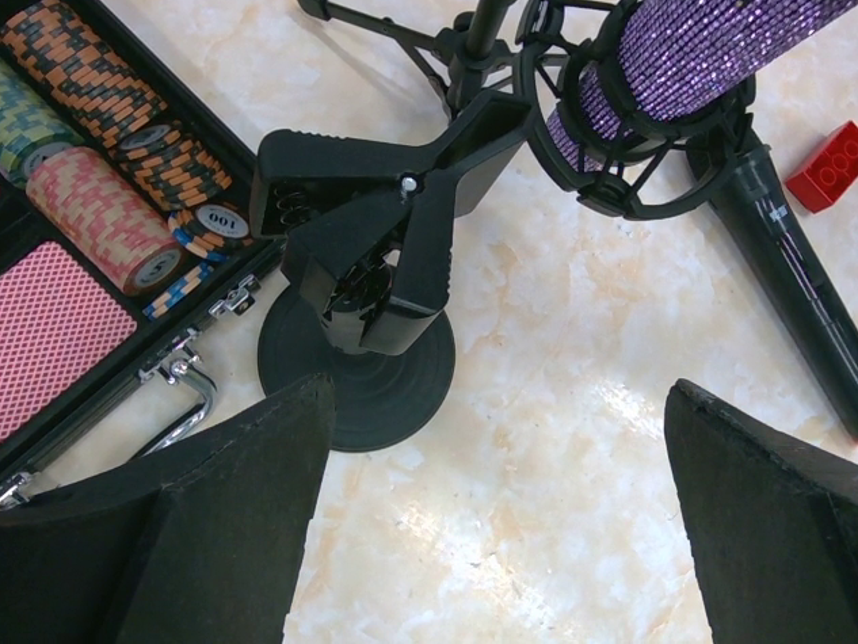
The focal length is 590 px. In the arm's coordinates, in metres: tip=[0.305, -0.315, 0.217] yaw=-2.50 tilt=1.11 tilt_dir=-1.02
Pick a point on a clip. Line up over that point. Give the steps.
Clip: pixel (385, 225)
Where the gripper would land: (431, 428)
Error right in the picture ~ -0.029 m
Error up in the picture ~ 0.033 m
Picture right, in the arm's axes = (cos(yaw), sin(yaw)) = (cos(-2.50), sin(-2.50)) = (-0.801, -0.598)
Picture up, in the arm's axes = (-sin(yaw), cos(yaw)) = (0.598, -0.801)
Move = error right * picture right + error up * picture up = -0.029 * (-0.801, -0.598) + 0.033 * (0.598, -0.801) = (0.043, -0.009) m
Target = tip + move = (0.305, -0.315) + (0.043, -0.009) = (0.348, -0.324) m
Distance to move = sqrt(0.043**2 + (-0.009)**2) = 0.044 m
Already lined up (within 0.02 m)? 0.044 >= 0.02, so no
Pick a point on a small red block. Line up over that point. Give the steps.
Small red block: pixel (831, 163)
Where the gripper would land: (431, 428)
Error right in the picture ~ 0.274 m
Error up in the picture ~ 0.187 m
Picture right, in the arm's axes = (cos(yaw), sin(yaw)) = (cos(-2.50), sin(-2.50)) = (-0.801, -0.598)
Picture up, in the arm's axes = (-sin(yaw), cos(yaw)) = (0.598, -0.801)
Move = error right * picture right + error up * picture up = 0.274 * (-0.801, -0.598) + 0.187 * (0.598, -0.801) = (-0.108, -0.314) m
Target = tip + move = (0.305, -0.315) + (-0.108, -0.314) = (0.197, -0.629) m
Distance to move = sqrt((-0.108)**2 + (-0.314)**2) = 0.332 m
Already lined up (within 0.02 m)? 0.332 >= 0.02, so no
